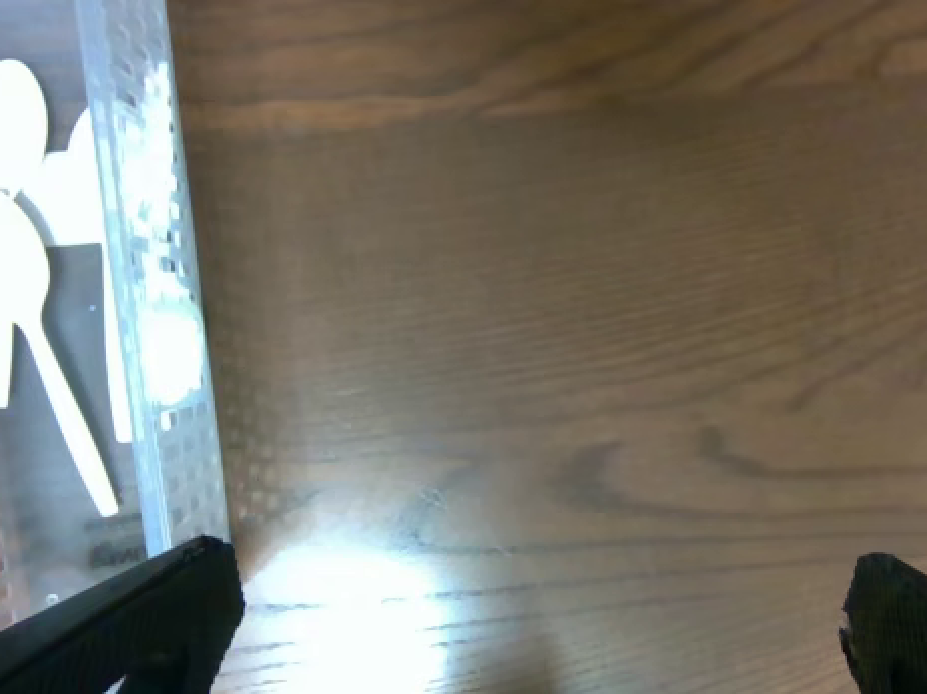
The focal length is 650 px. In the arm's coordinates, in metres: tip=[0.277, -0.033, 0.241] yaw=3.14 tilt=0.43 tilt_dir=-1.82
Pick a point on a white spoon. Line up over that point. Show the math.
White spoon: pixel (7, 261)
Spot straight below the gripper: (486, 416)
Offset right in the image ≈ -0.231 m
Offset up in the image ≈ 0.078 m
Image right, in the arm's axes = (cos(yaw), sin(yaw)) = (cos(3.14), sin(3.14)) = (-1.000, 0.002)
Image up, in the arm's axes = (-sin(yaw), cos(yaw)) = (-0.002, -1.000)
Move = offset right × image right + offset up × image up = -0.231 × (-1.000, 0.002) + 0.078 × (-0.002, -1.000) = (0.231, -0.078) m
Target = tip + move = (0.277, -0.033) + (0.231, -0.078) = (0.508, -0.111) m
Length of the move = √(0.231² + (-0.078)²) = 0.244 m
Lined up to begin with (within 0.02 m)? 0.244 ≥ 0.02, so no
